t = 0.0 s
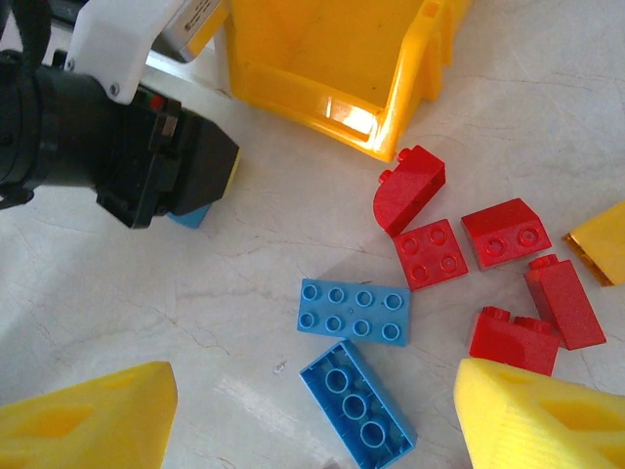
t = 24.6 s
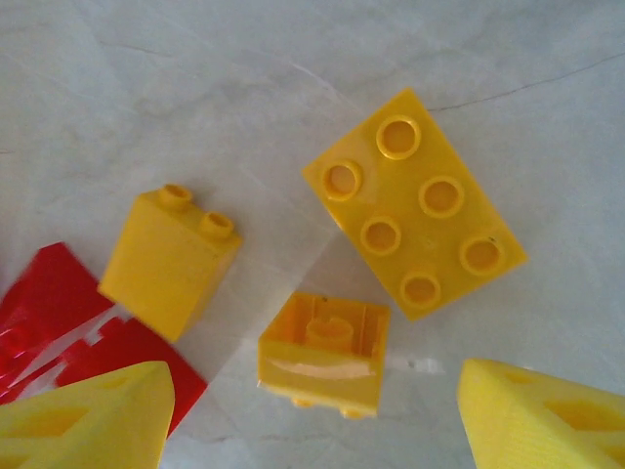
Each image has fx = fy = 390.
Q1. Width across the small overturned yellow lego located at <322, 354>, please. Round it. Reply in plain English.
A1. The width across the small overturned yellow lego located at <322, 354> works out to 3 cm.

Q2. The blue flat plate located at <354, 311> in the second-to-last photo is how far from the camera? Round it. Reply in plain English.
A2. The depth of the blue flat plate located at <354, 311> in the second-to-last photo is 22 cm.

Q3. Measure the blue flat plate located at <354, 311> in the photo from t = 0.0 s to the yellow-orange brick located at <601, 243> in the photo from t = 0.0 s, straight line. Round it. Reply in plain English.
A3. From the blue flat plate located at <354, 311> in the photo from t = 0.0 s to the yellow-orange brick located at <601, 243> in the photo from t = 0.0 s it is 13 cm.

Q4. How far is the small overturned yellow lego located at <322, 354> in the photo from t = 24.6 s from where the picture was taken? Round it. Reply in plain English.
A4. In camera coordinates, the small overturned yellow lego located at <322, 354> in the photo from t = 24.6 s has a depth of 9 cm.

